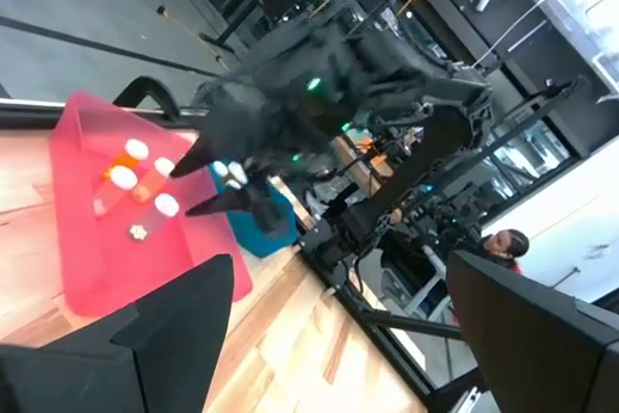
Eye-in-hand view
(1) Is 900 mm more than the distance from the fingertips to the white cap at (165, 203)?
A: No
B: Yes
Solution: B
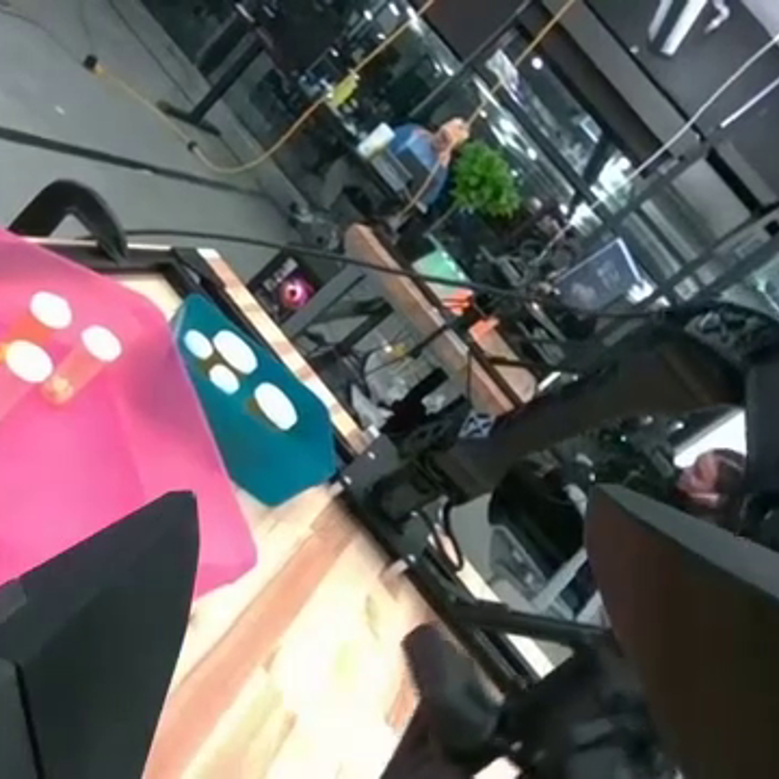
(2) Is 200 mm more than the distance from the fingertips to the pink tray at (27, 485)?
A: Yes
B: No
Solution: B
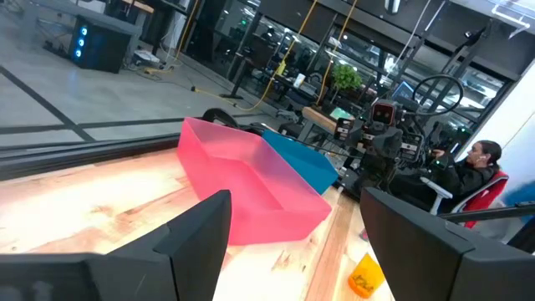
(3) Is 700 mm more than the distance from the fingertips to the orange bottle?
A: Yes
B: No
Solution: A
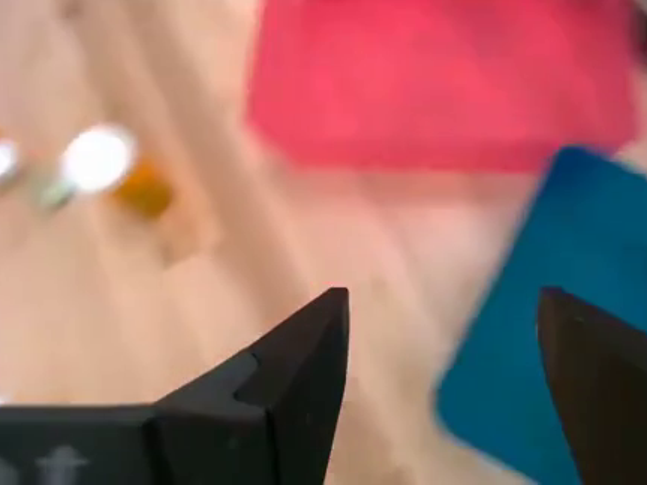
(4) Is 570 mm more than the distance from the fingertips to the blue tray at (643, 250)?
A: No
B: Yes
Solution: B
